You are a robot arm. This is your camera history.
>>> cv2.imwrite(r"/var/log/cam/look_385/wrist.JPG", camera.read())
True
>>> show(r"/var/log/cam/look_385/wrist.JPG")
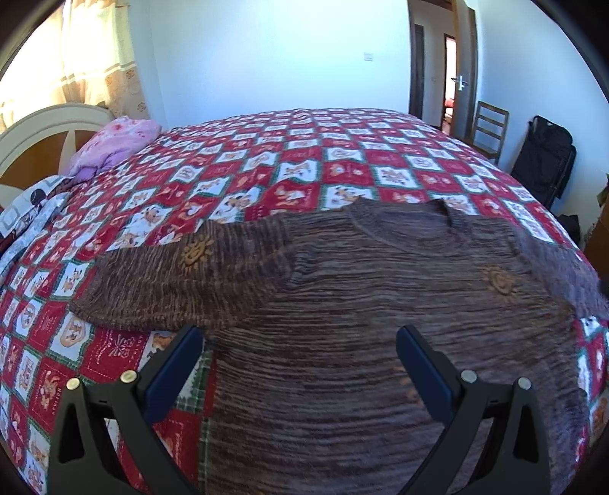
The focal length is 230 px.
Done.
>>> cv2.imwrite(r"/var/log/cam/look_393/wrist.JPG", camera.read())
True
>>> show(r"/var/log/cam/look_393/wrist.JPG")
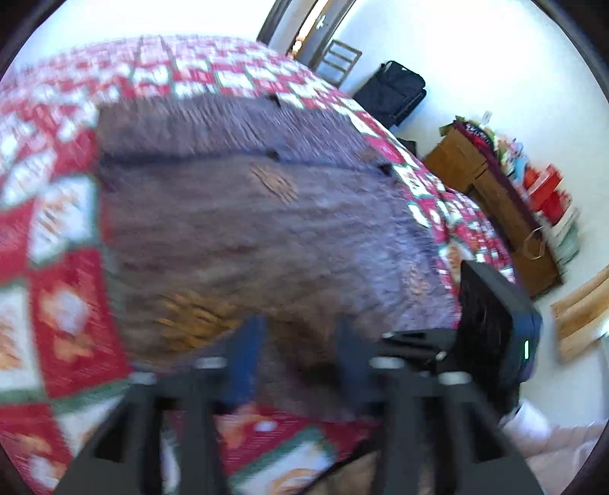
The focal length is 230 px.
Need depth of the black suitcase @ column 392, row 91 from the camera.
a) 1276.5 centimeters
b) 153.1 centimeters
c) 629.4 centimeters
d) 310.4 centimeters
b
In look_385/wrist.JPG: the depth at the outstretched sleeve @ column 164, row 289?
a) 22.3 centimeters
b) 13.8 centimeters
a
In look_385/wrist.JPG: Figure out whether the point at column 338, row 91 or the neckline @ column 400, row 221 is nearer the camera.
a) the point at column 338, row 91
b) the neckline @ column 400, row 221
b
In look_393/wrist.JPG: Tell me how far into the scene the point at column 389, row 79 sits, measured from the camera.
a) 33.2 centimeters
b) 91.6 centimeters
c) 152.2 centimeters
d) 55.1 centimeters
c
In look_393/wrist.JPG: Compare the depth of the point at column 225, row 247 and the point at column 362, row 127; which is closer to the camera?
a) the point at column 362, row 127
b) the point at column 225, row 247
b
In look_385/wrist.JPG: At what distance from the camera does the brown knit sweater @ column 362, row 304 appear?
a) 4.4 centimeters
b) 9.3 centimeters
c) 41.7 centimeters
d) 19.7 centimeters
d
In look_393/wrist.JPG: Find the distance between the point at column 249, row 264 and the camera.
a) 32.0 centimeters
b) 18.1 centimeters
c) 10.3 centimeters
b
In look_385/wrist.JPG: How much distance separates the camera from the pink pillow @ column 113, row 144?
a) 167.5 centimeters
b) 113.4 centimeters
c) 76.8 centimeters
c
